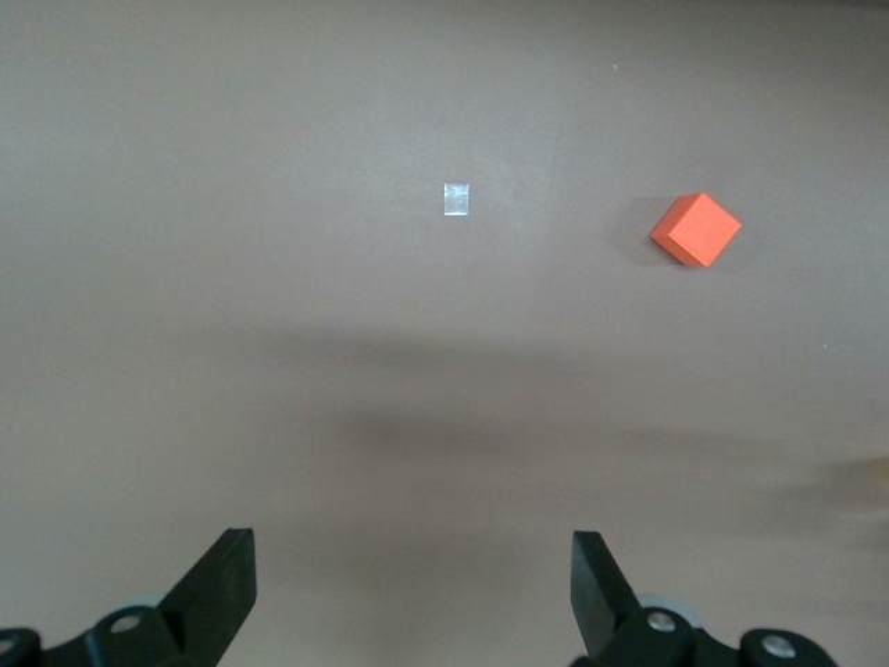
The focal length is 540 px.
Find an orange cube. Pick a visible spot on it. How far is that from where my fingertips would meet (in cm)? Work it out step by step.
Where the fingertips would meet: at (415, 543), depth ≈ 16.4 cm
Orange cube: at (696, 229), depth ≈ 49.1 cm
Ahead = object depth - fingertip depth = 49.1 - 16.4 = 32.7 cm
Right of the fingertips ≈ 23.7 cm
Down from the fingertips ≈ -16.3 cm
Distance = √(ahead² + right² + down²) = √(32.7² + 23.7² + (-16.3)²) = 43.6 cm
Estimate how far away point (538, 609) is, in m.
0.610
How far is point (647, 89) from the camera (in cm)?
51.5
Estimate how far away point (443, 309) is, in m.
0.550
